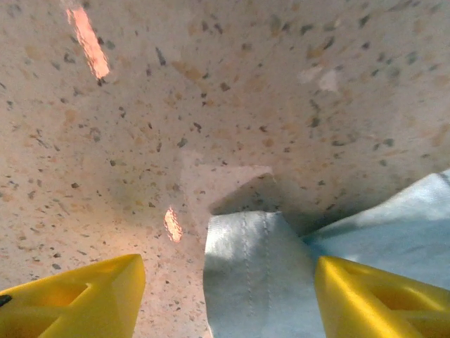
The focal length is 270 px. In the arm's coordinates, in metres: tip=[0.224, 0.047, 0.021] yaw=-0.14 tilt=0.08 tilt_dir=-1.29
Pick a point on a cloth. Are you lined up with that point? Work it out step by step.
Cloth: pixel (258, 274)
Spot straight below the gripper: (228, 269)
Gap right in the image ≈ 0.010 m
Gap up in the image ≈ -0.001 m
Image right, in the arm's axes = (cos(yaw), sin(yaw)) = (cos(-0.14), sin(-0.14)) = (0.990, -0.140)
Image up, in the arm's axes = (-sin(yaw), cos(yaw)) = (0.140, 0.990)
Move = gap right × image right + gap up × image up = 0.010 × (0.990, -0.140) + (-0.001) × (0.140, 0.990) = (0.010, -0.002) m
New position = tip + move = (0.224, 0.047) + (0.010, -0.002) = (0.234, 0.045) m
Length of the move = √(0.010² + (-0.002)²) = 0.010 m
Lined up (within 0.02 m)? 0.010 < 0.02, so yes
